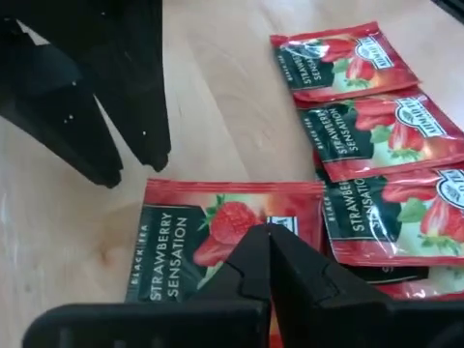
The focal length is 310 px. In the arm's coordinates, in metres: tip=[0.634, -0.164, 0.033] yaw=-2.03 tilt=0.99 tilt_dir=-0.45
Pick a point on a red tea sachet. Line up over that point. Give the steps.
Red tea sachet: at (203, 232)
Spot straight below the gripper: (261, 259)
Offset right in the picture ≈ -0.023 m
Offset up in the picture ≈ 0.008 m
Picture right, in the arm's axes = (cos(yaw), sin(yaw)) = (cos(-2.03), sin(-2.03)) = (-0.443, -0.896)
Picture up, in the arm's axes = (-sin(yaw), cos(yaw)) = (0.896, -0.443)
Move = offset right × picture right + offset up × picture up = -0.023 × (-0.443, -0.896) + 0.008 × (0.896, -0.443) = (0.017, 0.017) m
Target = tip + move = (0.634, -0.164) + (0.017, 0.017) = (0.651, -0.147) m
Length of the move = √(0.017² + 0.017²) = 0.024 m
Already lined up (within 0.02 m)? 0.024 ≥ 0.02, so no
